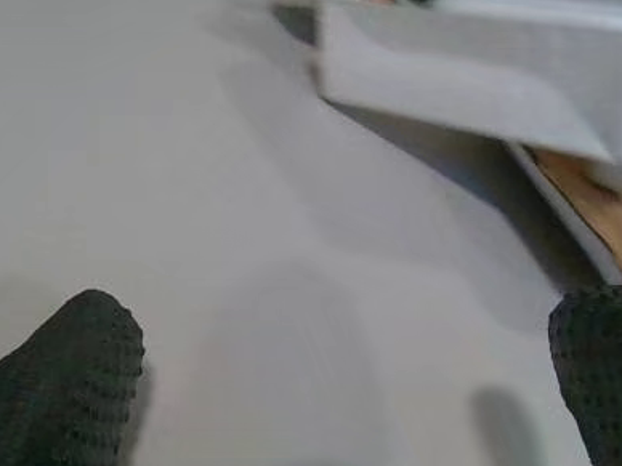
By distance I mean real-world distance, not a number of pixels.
line length point (x=459, y=228) to point (x=401, y=237) - 0.8 inches
point (x=521, y=90) camera depth - 6.5 inches
point (x=419, y=36) distance from viewpoint - 7.1 inches
measured distance point (x=220, y=327) to point (x=305, y=167) - 2.6 inches
more distant of point (x=220, y=327) / point (x=305, y=167) - Point (x=305, y=167)
